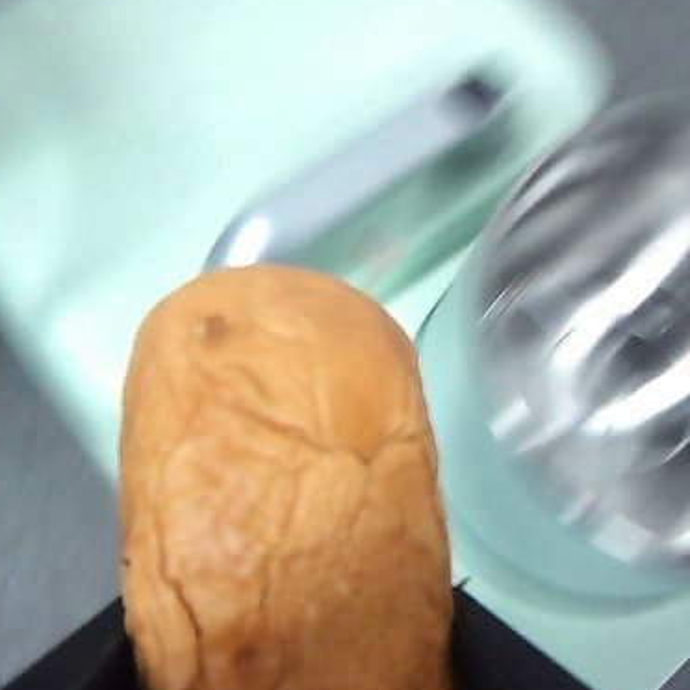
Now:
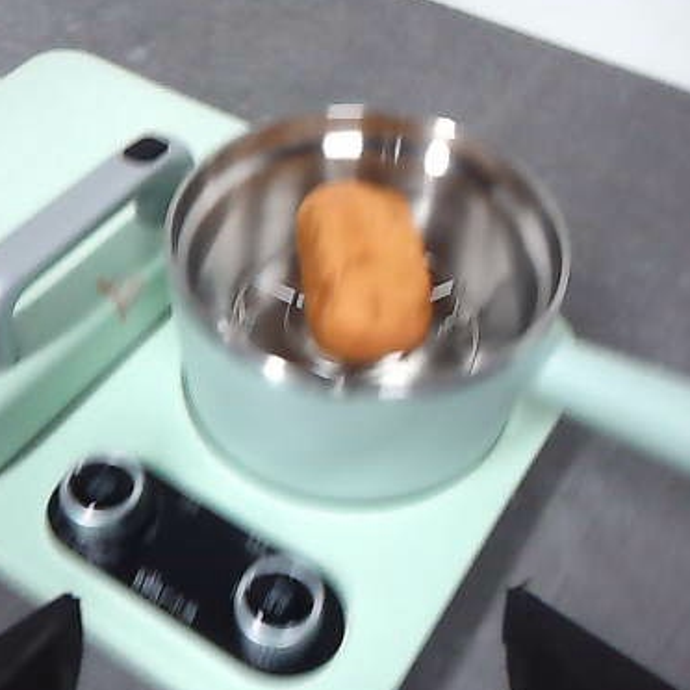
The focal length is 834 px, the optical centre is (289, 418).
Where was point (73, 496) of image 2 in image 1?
hidden
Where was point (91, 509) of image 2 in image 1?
hidden
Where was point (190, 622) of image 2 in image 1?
hidden
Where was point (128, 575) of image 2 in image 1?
hidden
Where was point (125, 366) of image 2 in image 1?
hidden
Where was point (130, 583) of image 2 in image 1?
hidden
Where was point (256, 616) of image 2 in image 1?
out of view
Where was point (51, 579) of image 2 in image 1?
hidden
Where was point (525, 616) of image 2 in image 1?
on the gripper
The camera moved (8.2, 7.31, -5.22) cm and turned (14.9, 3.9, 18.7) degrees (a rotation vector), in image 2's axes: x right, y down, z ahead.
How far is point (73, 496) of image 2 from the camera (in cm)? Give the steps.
Match in image 1: hidden, so can't triangulate
Depth ≈ 33.1 cm
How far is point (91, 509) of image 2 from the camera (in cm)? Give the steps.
Match in image 1: hidden, so can't triangulate
Depth ≈ 32.9 cm
